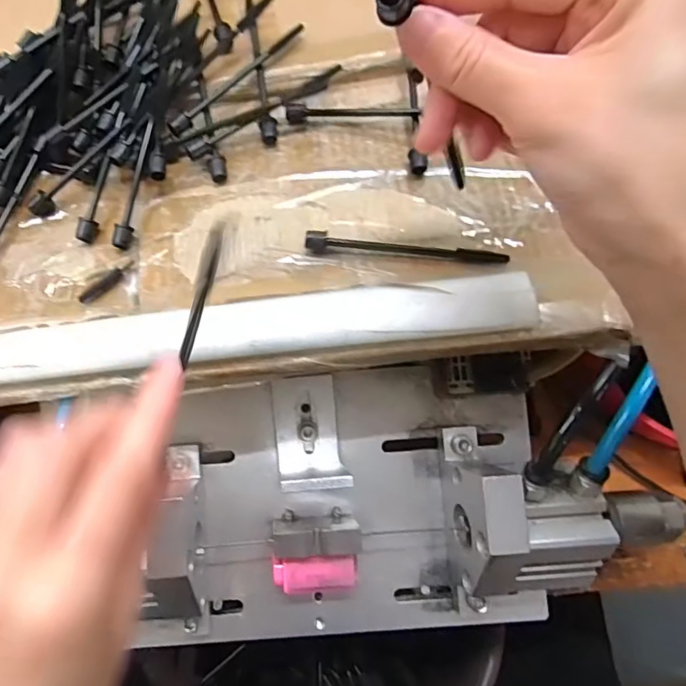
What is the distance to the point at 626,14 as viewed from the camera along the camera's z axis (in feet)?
0.495

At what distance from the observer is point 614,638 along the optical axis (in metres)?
0.993

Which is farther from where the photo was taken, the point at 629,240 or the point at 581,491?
the point at 581,491

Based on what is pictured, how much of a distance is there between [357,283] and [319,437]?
0.352ft

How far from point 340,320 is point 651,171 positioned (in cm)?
12.9

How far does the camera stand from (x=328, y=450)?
1.029 feet

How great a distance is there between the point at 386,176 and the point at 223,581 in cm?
25.4

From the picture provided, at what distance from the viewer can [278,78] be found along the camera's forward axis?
300 millimetres

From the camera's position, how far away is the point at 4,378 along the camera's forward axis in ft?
0.733

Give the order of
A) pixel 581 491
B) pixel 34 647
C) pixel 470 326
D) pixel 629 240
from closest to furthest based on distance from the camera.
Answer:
pixel 34 647 → pixel 629 240 → pixel 470 326 → pixel 581 491

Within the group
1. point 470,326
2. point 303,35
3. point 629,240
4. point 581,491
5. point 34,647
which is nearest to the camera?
point 34,647

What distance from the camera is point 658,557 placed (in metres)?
0.353

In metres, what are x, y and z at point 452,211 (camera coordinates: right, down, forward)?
(0.056, -0.069, 0.276)

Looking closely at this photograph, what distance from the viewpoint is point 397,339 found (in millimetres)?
240

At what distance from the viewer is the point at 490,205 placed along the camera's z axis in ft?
0.918

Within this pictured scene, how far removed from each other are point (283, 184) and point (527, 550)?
0.225 m

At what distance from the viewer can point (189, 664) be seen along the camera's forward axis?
1.499ft

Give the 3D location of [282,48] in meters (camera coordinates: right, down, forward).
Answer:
(-0.038, -0.174, 0.300)

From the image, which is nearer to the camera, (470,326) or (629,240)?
(629,240)

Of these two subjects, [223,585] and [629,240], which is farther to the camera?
[223,585]

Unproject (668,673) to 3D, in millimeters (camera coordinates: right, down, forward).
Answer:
(532, 551, 923)

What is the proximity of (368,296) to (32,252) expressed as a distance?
0.184m

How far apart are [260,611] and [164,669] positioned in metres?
0.223
